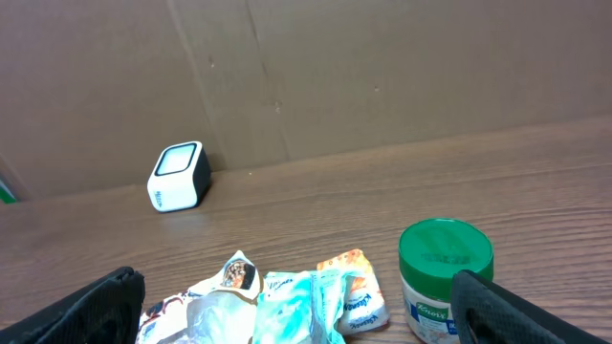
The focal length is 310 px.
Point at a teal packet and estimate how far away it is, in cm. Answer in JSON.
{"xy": [300, 301], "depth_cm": 22.8}
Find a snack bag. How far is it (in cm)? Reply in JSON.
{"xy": [366, 315], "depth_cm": 26.4}
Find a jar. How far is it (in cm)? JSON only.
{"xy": [445, 247], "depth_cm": 22.8}
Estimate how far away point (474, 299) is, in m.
0.082
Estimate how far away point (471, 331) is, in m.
0.084
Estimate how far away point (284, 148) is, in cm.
65.9
